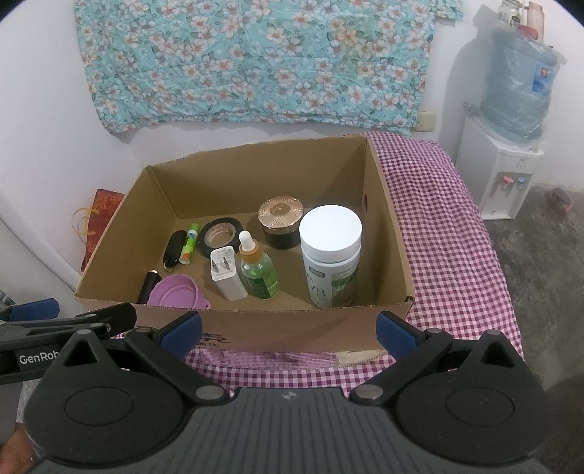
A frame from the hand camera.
Is the width of the green bottle at <258, 270> greater than 4.1 centimetres? Write 1 for yes and 0 for no.
0
In camera terms, the target is the green bottle at <258, 270>: what left/right, up/down and forward/back move should the cardboard box at <203, 186> make to get there? Report lengths in cm. Use signs: + is right and up and forward.
9.2, -10.8, -10.9
